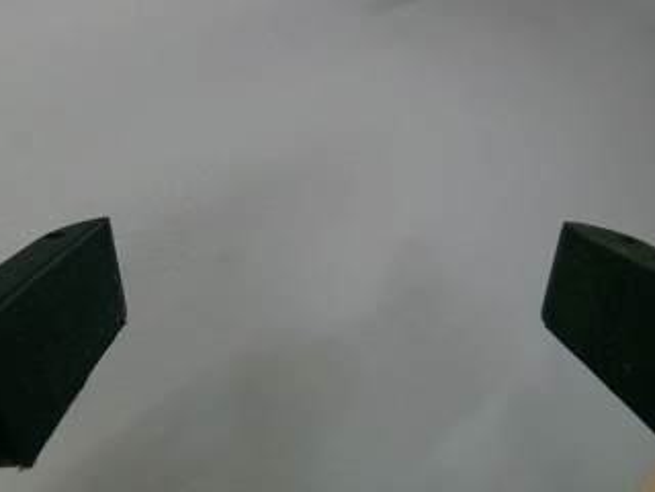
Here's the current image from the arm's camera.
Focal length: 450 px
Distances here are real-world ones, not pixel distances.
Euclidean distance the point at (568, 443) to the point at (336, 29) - 20.7 cm
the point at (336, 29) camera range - 23.1 cm
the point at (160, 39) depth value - 21.5 cm
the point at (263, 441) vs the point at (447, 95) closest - the point at (263, 441)
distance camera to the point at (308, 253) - 15.7 cm
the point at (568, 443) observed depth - 13.2 cm
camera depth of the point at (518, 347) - 14.6 cm
